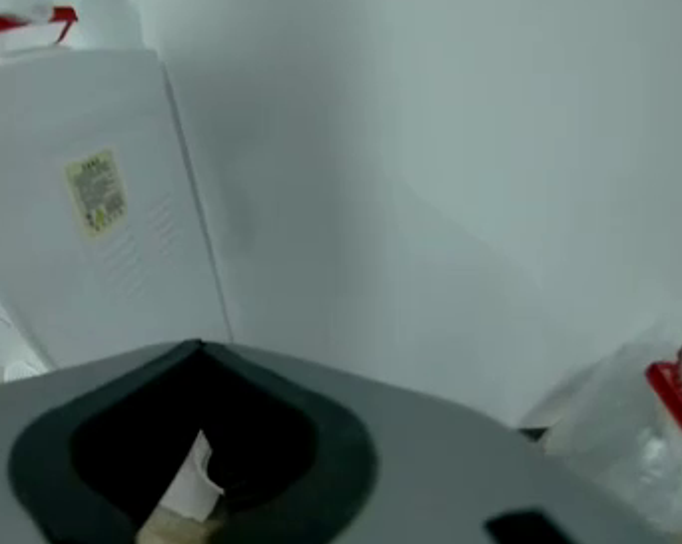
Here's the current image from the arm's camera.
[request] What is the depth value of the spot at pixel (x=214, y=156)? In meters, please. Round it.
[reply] 0.32 m
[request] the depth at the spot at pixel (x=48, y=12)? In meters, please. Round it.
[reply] 0.11 m
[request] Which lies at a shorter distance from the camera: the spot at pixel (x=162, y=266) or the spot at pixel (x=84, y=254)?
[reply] the spot at pixel (x=84, y=254)
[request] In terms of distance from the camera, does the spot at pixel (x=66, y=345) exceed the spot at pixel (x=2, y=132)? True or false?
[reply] true
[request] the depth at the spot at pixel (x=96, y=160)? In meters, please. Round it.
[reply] 0.19 m
